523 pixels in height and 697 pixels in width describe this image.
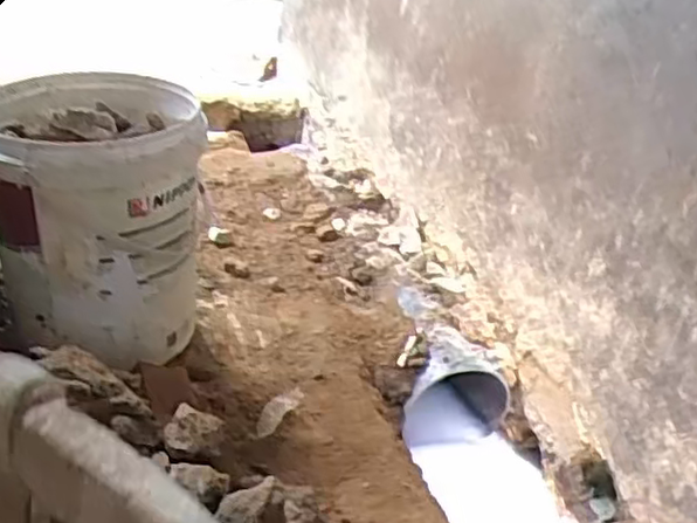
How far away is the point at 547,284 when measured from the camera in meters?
1.39

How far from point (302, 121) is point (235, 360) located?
134.8 cm

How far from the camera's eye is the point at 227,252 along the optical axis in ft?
5.17

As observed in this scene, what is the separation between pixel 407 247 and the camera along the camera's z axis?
172.3 cm

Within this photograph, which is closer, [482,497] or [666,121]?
[666,121]

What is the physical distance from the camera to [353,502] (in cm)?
106.9

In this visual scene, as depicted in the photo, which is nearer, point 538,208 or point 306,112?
point 538,208

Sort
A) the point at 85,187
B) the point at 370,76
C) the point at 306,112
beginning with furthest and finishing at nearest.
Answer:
the point at 306,112
the point at 370,76
the point at 85,187

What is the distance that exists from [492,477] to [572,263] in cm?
39.1

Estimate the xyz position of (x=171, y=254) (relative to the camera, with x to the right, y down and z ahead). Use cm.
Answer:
(-24.6, -1.0, 114.0)

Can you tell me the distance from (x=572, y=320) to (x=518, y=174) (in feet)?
0.96

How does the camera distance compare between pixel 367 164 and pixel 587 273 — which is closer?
pixel 587 273

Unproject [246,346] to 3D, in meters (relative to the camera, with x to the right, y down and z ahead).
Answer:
(-0.166, 0.139, 1.340)

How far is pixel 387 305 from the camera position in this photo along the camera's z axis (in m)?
1.56

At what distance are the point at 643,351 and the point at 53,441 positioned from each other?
91.4 centimetres

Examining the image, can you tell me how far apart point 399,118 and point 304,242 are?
41.9 centimetres

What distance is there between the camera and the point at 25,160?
100.9 centimetres

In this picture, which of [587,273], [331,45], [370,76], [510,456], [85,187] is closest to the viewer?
[85,187]

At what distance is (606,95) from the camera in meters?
1.27

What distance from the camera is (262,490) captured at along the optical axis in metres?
0.89

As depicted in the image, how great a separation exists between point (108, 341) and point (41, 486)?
0.72 m

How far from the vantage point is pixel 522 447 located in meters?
1.43

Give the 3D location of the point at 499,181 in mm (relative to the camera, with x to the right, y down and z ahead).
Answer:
(281, -148, 1528)
